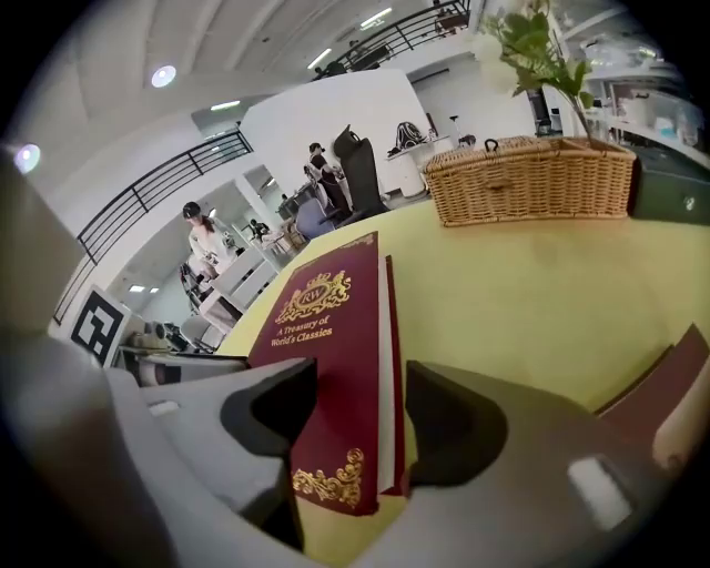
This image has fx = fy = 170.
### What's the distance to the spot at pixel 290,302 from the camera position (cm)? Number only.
17.4

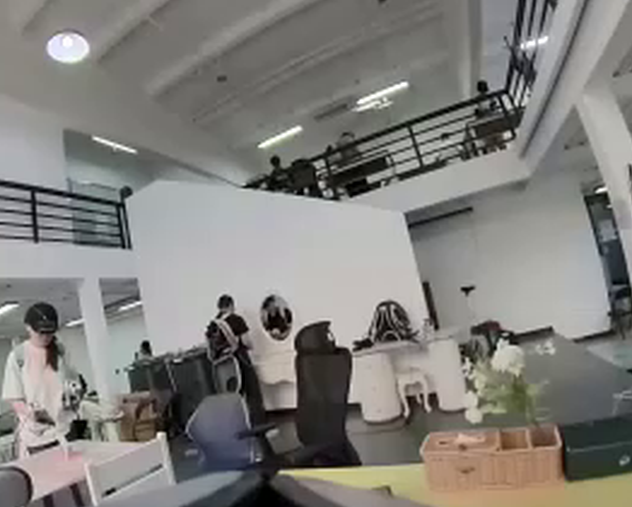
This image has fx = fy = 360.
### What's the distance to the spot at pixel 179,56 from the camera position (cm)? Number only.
541.7

